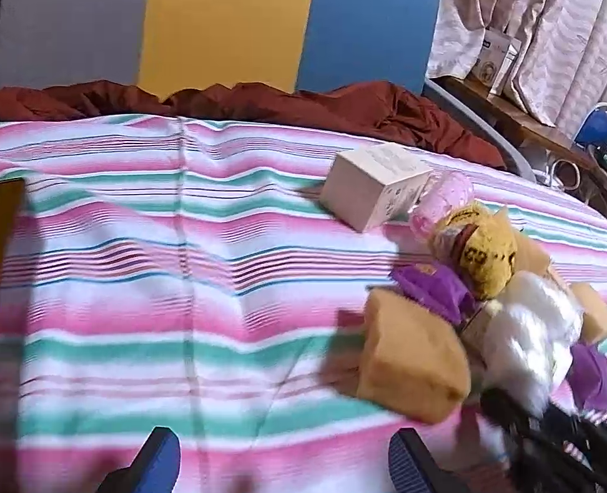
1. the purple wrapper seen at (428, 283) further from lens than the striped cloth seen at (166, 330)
Yes.
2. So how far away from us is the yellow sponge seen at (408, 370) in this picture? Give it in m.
Around 0.177 m.
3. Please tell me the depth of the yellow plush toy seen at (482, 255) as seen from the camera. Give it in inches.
Around 9.5 in.
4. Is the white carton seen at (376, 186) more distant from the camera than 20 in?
No.
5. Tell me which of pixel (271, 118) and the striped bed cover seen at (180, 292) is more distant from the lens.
Pixel (271, 118).
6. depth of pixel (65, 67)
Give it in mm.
Around 701 mm.
